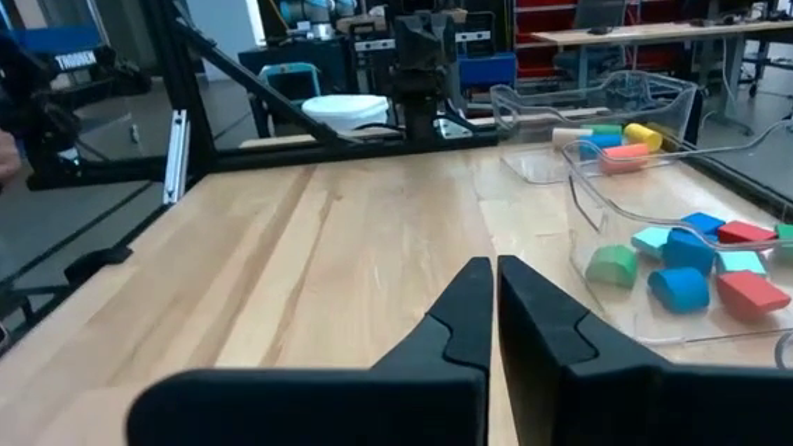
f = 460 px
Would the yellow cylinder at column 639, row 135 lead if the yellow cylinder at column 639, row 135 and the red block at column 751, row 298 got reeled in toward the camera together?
no
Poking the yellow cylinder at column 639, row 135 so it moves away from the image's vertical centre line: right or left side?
left
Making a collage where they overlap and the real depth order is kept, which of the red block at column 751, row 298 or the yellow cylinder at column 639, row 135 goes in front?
the red block
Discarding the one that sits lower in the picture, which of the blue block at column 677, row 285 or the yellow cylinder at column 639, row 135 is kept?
the yellow cylinder
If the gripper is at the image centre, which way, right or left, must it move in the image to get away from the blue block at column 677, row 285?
left
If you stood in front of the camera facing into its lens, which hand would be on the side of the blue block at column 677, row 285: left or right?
left
